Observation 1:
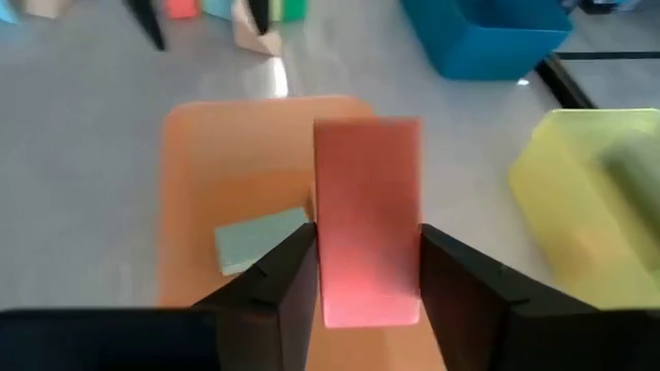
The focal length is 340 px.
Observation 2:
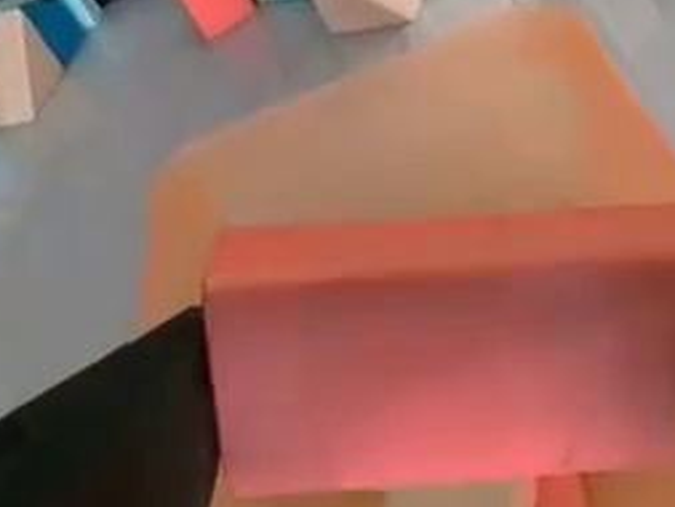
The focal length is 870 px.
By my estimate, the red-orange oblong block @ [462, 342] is 9.5cm from the camera.
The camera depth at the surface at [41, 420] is 7.5cm.
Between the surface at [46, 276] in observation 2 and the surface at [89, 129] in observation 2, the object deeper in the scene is the surface at [89, 129] in observation 2.
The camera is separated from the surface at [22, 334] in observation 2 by 33.9cm.
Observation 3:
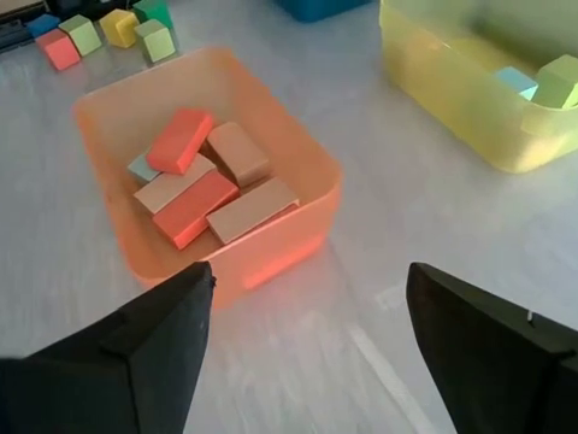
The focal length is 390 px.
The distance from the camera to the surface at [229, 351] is 23.4cm.
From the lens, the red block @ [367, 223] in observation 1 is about 9.4cm away.
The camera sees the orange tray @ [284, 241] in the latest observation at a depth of 22.4cm.
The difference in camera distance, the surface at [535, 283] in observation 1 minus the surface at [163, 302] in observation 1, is -13.2cm.
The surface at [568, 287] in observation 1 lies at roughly 24.0cm from the camera.
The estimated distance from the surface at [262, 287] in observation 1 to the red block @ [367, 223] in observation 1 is 3.9cm.
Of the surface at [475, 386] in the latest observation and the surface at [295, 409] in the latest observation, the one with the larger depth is the surface at [295, 409] in the latest observation.
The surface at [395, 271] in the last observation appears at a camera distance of 25.7cm.
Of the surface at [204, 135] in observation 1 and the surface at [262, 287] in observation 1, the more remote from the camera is the surface at [204, 135] in observation 1.
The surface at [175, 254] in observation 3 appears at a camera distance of 27.2cm.
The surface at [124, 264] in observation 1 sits 20.8cm from the camera.
